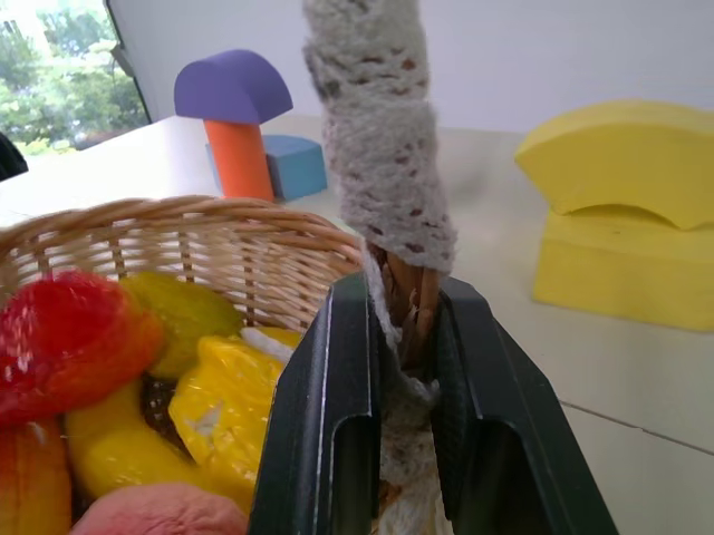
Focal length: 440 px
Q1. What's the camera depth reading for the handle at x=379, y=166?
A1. about 6.3 cm

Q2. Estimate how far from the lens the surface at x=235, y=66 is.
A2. about 34.8 cm

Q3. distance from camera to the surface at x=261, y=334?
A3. about 20.8 cm

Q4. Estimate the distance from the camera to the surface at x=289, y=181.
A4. about 43.4 cm

